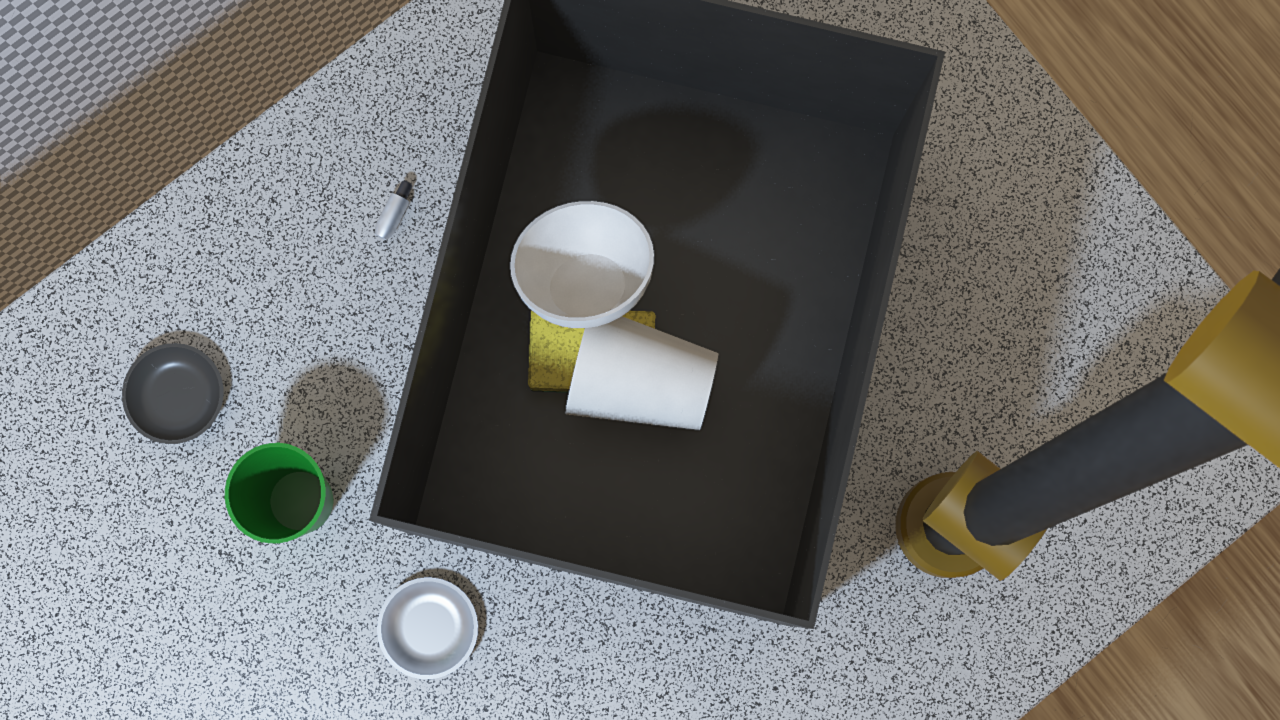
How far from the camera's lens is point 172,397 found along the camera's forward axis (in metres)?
1.46

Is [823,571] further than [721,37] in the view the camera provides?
No

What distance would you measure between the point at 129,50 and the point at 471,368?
0.57 m

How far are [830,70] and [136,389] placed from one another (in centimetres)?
58.5

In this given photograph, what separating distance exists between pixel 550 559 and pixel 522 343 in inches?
11.01

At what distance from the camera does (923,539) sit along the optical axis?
1413 millimetres

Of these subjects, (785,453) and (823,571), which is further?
(785,453)

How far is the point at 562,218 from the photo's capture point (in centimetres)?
137.8

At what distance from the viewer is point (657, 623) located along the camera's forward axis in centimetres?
143.9

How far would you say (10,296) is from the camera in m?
2.12

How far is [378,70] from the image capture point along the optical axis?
1495 millimetres

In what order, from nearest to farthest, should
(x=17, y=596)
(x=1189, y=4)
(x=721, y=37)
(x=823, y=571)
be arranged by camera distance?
(x=823, y=571)
(x=721, y=37)
(x=17, y=596)
(x=1189, y=4)

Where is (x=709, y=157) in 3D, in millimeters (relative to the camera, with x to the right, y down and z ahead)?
(55, -161, 1484)

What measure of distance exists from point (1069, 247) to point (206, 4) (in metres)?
0.87

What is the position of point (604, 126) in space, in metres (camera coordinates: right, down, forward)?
(-0.028, -0.185, 1.487)

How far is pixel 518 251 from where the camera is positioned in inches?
53.47

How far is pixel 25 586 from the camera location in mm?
1440
